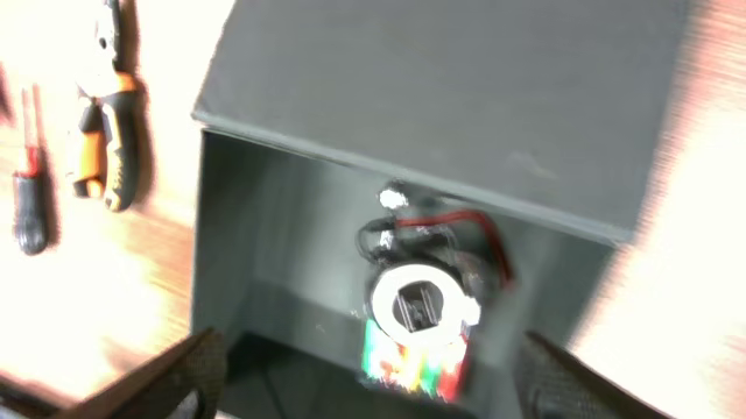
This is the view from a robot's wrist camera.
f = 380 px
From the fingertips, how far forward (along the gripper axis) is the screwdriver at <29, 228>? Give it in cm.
20.8 centimetres in the pointing direction.
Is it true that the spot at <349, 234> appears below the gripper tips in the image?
No.
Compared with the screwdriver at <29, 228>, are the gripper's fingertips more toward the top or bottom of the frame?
The gripper's fingertips are nearer the bottom of the frame than the screwdriver at <29, 228>.
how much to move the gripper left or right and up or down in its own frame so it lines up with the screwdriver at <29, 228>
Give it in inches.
Move the gripper 11.4 inches to the left and 3.0 inches down.
